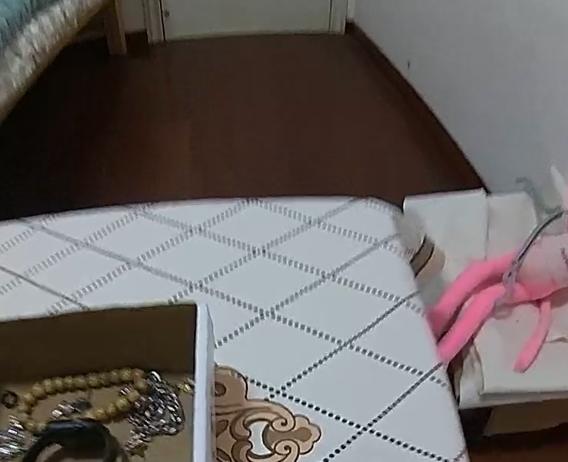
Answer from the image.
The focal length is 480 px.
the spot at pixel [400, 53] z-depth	1.615 m
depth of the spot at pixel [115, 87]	1.707 m
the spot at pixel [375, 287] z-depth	0.368 m
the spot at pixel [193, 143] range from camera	1.363 m
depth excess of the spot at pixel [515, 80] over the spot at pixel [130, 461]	0.671 m
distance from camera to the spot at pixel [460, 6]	1.116 m
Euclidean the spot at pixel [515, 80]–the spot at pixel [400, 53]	0.760 m
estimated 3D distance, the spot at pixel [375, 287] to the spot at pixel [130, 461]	0.223 m
